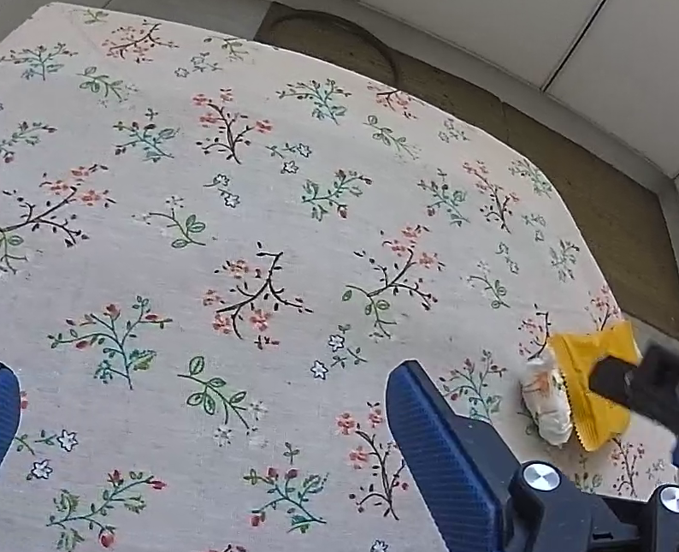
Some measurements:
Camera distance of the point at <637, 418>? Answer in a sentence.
Seen from the camera, the point at <637, 418> lies at a depth of 13.7 in.
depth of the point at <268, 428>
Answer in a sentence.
Relative to the camera, the point at <268, 428> sits at a depth of 9.6 in.
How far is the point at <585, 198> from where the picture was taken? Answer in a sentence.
In this image, the depth of the point at <585, 198> is roughly 37.2 in.
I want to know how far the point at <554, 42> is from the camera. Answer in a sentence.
Seen from the camera, the point at <554, 42> lies at a depth of 33.1 in.
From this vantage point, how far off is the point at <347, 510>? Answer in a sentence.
Looking through the camera, the point at <347, 510> is about 9.4 in away.
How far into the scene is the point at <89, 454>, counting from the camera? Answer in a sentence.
Measured from the camera, the point at <89, 454> is 8.0 in away.
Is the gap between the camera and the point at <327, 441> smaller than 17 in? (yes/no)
Yes.
